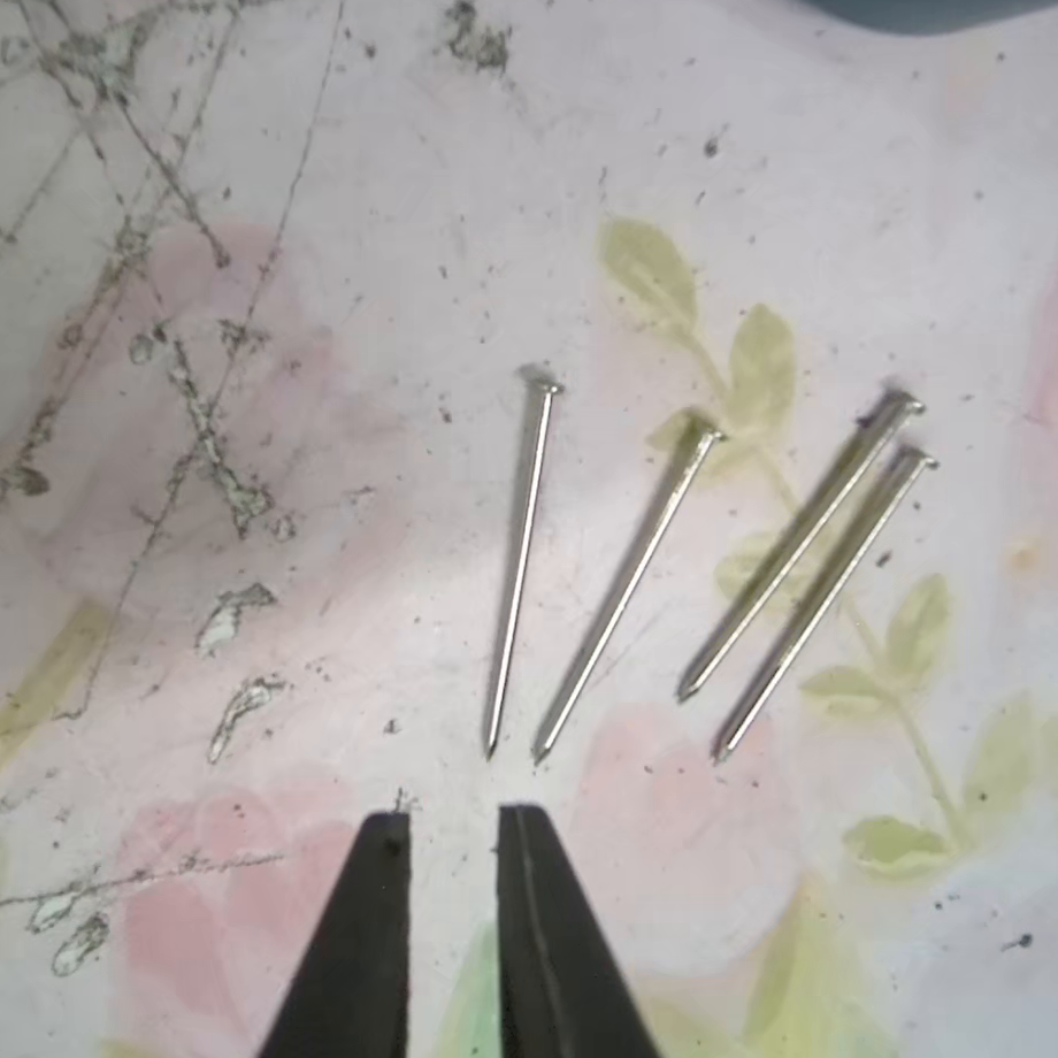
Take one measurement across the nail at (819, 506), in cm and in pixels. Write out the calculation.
Real size ≈ 7.1 cm
Edge pixels: (684, 676), (909, 395)
Size in pixels = √((909 - 684)² + (676 - 395)²) = 360 px
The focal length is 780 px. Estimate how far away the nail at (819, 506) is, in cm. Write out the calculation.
Depth = focal length · real size / size in pixels = 780 · 7.1 / 360 = 15.4 cm
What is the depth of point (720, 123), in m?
0.146
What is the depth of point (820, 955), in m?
0.180
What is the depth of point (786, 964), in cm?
17.9
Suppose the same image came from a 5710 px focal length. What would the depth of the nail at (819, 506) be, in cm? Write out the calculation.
Depth = focal length · real size / size in pixels = 5710 · 7.1 / 360 = 112.6 cm
